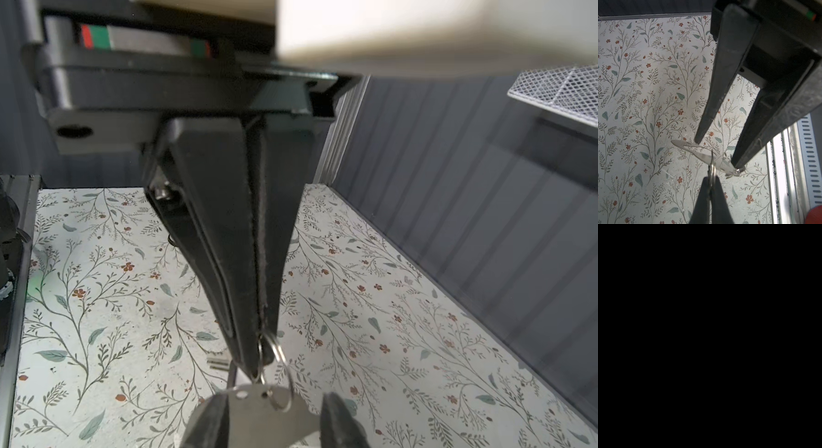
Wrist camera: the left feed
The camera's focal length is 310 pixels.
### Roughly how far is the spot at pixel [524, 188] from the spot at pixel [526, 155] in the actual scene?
0.053 metres

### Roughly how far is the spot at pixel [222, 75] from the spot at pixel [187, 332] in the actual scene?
0.399 metres

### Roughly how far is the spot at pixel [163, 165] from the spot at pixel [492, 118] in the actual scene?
0.685 metres

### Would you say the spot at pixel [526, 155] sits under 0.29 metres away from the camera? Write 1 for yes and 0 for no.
0

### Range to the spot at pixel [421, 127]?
0.739 metres

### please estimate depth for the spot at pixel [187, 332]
0.414 metres

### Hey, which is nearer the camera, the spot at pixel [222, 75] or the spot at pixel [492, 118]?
The spot at pixel [222, 75]

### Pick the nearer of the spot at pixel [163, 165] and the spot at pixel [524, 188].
The spot at pixel [163, 165]

